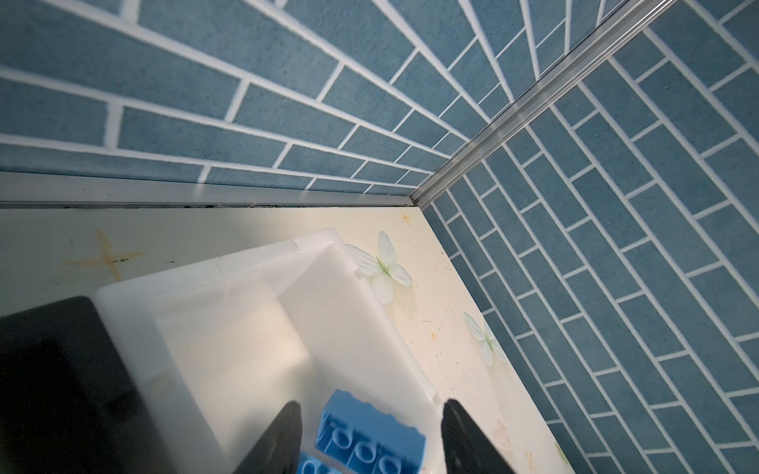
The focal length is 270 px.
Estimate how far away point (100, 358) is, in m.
0.077
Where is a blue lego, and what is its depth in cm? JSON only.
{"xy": [362, 437], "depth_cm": 14.6}
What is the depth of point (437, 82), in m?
0.286
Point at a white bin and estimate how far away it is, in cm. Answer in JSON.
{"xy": [251, 330], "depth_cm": 18.7}
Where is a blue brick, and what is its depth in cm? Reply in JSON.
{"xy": [602, 313], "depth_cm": 43.3}
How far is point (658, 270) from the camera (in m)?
0.389
